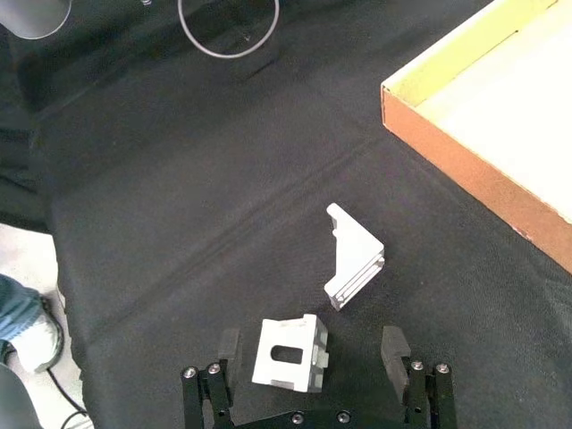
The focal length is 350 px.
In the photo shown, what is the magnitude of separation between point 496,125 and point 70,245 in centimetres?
33.5

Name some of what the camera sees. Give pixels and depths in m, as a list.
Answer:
- angle iron (288, 353): 0.206 m

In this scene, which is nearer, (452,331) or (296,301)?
(452,331)

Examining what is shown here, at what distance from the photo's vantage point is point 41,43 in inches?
17.14

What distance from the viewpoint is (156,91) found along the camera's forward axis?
13.62 inches

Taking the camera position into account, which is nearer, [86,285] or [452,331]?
[452,331]

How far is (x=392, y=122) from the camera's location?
249 mm

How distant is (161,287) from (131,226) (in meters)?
0.062

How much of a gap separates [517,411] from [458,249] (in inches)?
3.36

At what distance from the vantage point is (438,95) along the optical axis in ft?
0.860

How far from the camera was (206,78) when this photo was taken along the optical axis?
33.7 centimetres

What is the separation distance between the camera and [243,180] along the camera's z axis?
27.2 centimetres

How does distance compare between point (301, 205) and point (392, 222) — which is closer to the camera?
point (392, 222)

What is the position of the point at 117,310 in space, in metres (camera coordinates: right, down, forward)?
(-0.119, 0.068, 0.248)

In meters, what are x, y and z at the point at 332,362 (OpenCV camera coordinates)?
(0.027, 0.083, 0.199)

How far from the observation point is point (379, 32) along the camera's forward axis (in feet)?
1.023

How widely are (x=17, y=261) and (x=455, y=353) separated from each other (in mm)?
1658

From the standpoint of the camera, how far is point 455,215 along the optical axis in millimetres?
220
